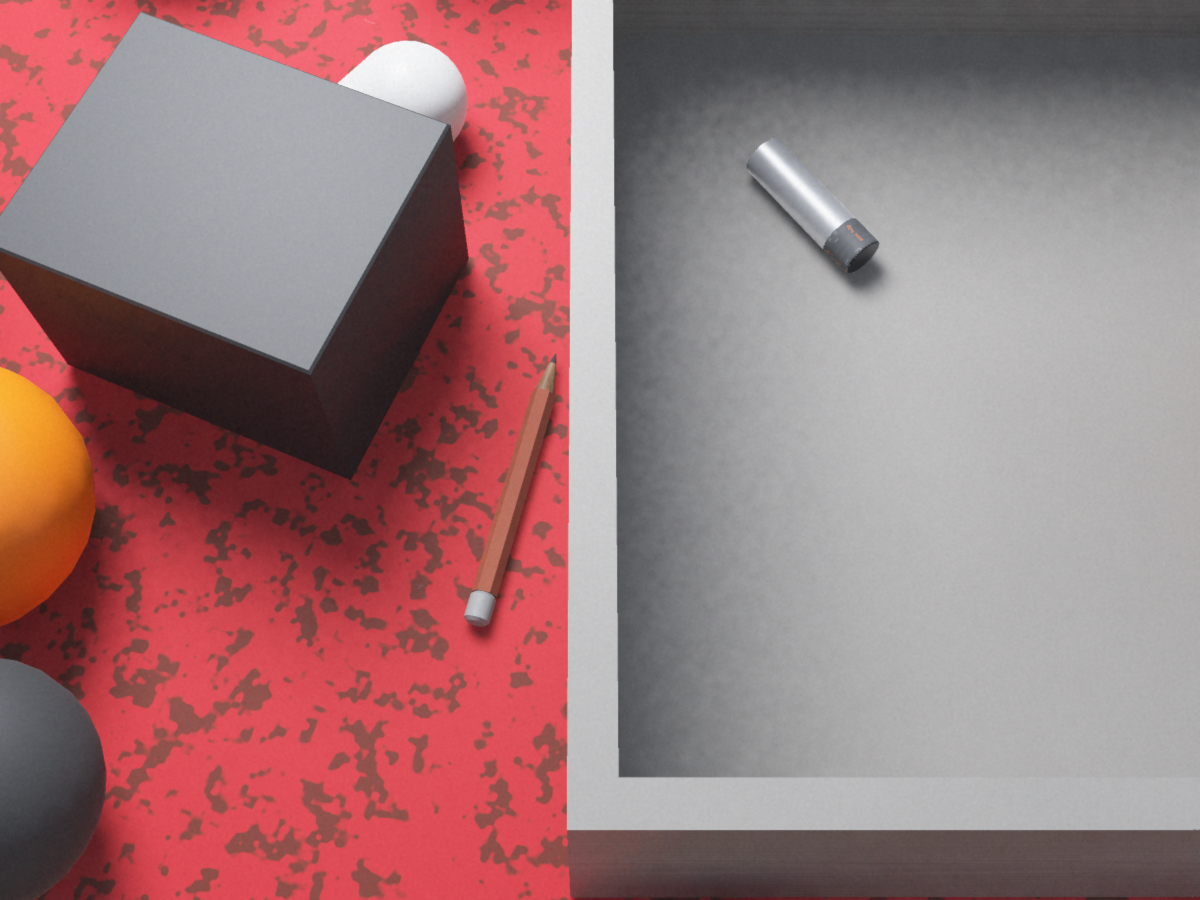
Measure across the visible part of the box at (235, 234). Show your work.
True size ≈ 12.4 cm
Opposite edges: (41, 155), (437, 317)
Size in the image = √((437 − 41)² + (317 − 155)²) = 428 px
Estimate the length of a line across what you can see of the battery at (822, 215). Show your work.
True size ≈ 5.1 cm
Opposite edges: (757, 149), (866, 261)
Size in the image = √((866 − 757)² + (261 − 149)²) = 156 px
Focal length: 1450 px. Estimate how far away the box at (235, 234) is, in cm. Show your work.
Depth = focal length × true size ÷ size in the image = 1450 × 12.4 ÷ 428 = 42.0 cm
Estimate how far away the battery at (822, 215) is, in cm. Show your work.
Depth = focal length × true size ÷ size in the image = 1450 × 5.1 ÷ 156 = 47.4 cm
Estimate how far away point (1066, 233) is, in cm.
47.8
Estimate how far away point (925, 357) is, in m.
0.459
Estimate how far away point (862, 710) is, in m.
0.414
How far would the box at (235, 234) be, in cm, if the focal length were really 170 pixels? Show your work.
Depth = focal length × true size ÷ size in the image = 170 × 12.4 ÷ 428 = 4.9 cm
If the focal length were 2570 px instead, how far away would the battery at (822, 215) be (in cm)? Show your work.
Depth = focal length × true size ÷ size in the image = 2570 × 5.1 ÷ 156 = 84.0 cm
